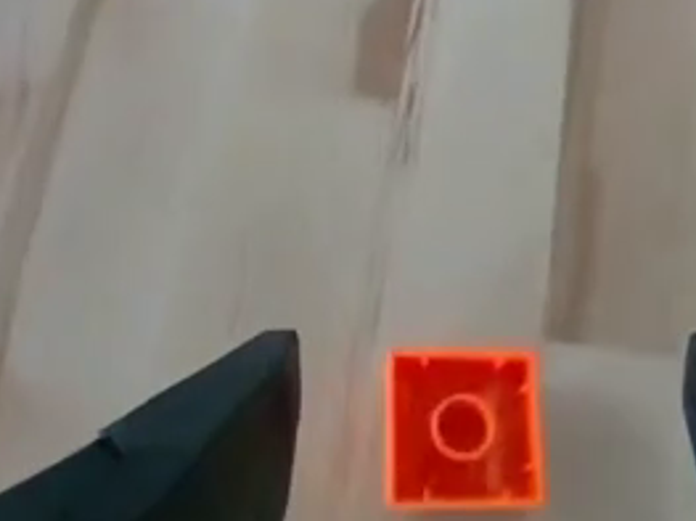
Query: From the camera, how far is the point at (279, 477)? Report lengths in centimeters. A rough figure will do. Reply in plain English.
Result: The camera is separated from the point at (279, 477) by 10 centimeters.
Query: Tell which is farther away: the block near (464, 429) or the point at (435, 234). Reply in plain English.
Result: Between the block near (464, 429) and the point at (435, 234), the object deeper in the scene is the point at (435, 234).
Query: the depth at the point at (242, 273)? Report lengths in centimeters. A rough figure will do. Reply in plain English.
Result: The range from the camera to the point at (242, 273) is 21 centimeters.
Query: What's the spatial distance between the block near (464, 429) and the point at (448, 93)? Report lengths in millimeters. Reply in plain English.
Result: The block near (464, 429) and the point at (448, 93) sit about 92 millimeters from each other.
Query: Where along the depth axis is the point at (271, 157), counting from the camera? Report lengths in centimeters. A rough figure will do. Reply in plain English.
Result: Along the camera's viewing axis, the point at (271, 157) is 22 centimeters out.
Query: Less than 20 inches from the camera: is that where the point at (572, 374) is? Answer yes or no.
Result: Yes
